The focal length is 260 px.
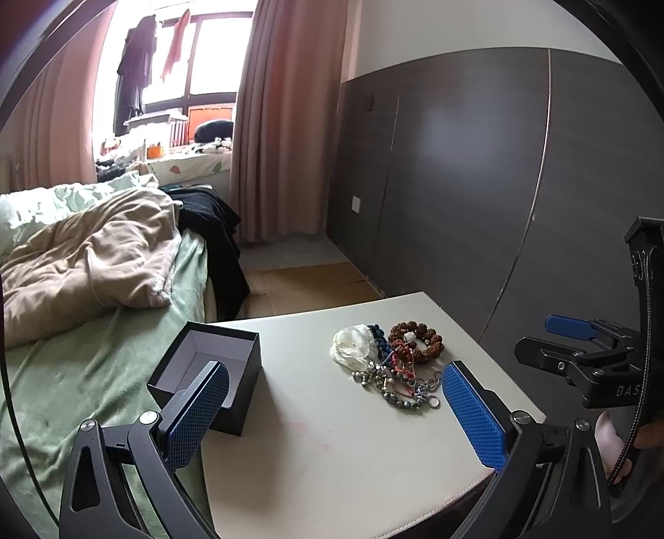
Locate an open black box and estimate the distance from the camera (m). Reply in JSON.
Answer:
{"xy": [240, 389], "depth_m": 0.234}

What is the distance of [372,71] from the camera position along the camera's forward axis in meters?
1.024

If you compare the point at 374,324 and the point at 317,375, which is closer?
the point at 317,375

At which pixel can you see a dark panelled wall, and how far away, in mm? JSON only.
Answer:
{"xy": [477, 187], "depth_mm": 683}

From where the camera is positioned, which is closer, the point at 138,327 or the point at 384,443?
the point at 384,443

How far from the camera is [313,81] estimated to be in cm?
120.1

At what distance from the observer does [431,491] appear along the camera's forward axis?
0.629 feet

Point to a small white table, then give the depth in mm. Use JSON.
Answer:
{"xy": [332, 456], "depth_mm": 230}

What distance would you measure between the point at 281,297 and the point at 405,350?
0.939 metres

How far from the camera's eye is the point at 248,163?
4.402 ft

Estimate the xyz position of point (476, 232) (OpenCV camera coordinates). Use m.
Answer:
(0.462, -0.183, 0.725)

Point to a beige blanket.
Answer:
(83, 265)

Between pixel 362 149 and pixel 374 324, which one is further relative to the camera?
pixel 362 149

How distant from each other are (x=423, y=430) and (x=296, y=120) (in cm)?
165.3

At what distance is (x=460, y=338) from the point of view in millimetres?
406

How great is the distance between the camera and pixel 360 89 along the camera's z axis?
1161mm

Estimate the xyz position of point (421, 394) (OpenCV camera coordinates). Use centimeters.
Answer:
(11.4, 13.9, 30.2)

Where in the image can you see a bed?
[104, 373]

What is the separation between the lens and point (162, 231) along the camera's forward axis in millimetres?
582

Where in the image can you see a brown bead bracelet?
(419,342)

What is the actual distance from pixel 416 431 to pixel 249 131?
1.582 m

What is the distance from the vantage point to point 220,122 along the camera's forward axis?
4.464 ft

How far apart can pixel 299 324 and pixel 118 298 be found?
0.337m
